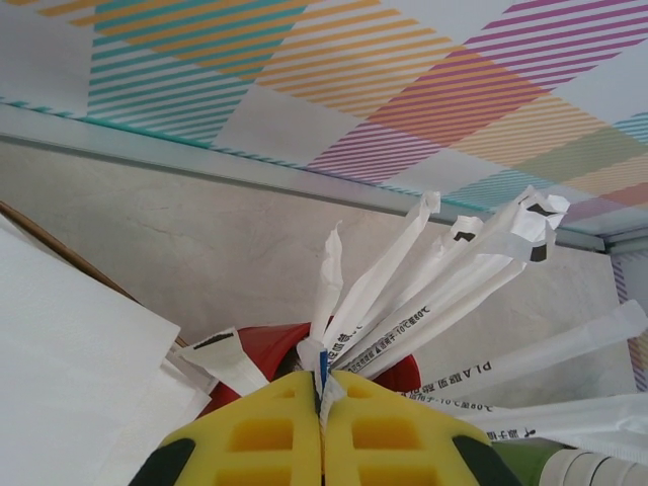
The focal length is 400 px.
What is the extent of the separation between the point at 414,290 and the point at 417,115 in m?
0.160

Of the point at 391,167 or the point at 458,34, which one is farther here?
the point at 391,167

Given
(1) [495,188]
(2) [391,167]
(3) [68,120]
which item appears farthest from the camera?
(1) [495,188]

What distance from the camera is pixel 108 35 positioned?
8.05 inches

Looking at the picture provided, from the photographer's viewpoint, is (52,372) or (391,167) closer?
(52,372)

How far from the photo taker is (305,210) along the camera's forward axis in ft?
1.117

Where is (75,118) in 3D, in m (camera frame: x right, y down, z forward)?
(-0.170, -0.088, 0.275)

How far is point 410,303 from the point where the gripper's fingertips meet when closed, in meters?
0.098

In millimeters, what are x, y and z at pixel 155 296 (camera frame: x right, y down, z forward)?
(-108, 34, 263)

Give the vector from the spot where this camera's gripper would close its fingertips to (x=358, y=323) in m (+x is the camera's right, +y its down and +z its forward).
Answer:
(0.018, 0.002, 0.093)

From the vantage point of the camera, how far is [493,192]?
0.445 m

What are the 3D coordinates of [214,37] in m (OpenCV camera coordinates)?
(-0.055, -0.109, 0.209)

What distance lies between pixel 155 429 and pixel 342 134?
0.235 m

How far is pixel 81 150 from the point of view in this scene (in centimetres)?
26.8

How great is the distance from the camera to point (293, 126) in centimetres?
29.7

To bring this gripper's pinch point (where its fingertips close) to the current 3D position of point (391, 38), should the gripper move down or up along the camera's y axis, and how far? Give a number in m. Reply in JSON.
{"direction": "up", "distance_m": 0.147}

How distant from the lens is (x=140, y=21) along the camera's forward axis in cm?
19.6

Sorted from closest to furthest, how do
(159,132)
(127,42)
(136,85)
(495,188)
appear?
(127,42) → (136,85) → (159,132) → (495,188)

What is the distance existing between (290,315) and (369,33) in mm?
202

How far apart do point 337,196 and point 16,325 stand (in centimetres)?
26.3

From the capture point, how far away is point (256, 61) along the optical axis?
22.8cm

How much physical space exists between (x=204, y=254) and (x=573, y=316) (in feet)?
1.639

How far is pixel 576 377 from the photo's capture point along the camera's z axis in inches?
19.83

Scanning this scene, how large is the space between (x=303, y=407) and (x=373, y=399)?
0.013 m

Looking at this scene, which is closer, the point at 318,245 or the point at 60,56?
the point at 60,56

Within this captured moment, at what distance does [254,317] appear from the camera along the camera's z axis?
0.296m

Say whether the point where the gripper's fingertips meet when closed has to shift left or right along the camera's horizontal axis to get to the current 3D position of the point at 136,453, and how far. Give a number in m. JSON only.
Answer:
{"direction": "left", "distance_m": 0.087}
